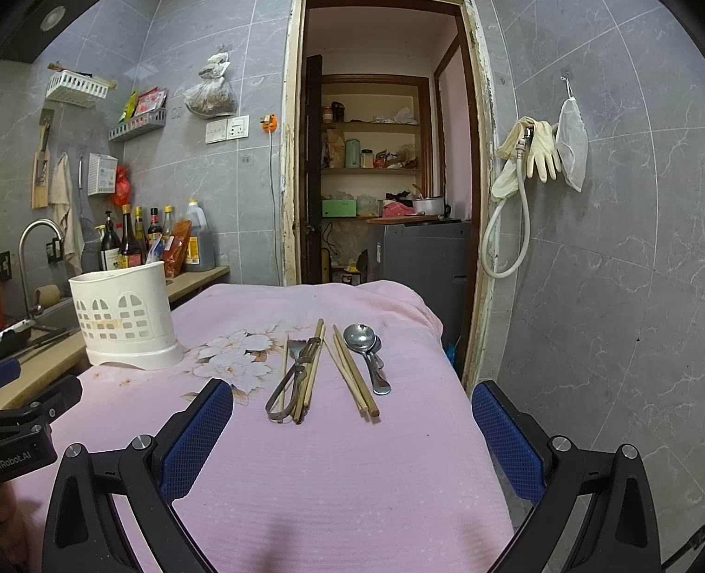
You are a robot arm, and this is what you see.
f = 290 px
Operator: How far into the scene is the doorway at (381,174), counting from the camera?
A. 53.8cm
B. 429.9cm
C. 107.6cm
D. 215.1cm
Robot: D
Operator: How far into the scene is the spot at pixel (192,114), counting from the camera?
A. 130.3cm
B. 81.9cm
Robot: B
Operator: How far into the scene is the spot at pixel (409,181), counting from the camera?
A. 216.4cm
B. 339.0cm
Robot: A
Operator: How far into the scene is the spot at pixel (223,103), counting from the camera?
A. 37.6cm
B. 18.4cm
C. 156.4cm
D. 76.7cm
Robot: D
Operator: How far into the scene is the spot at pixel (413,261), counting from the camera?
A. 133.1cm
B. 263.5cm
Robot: A
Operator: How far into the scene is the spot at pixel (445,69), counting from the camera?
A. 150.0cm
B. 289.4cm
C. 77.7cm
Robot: A
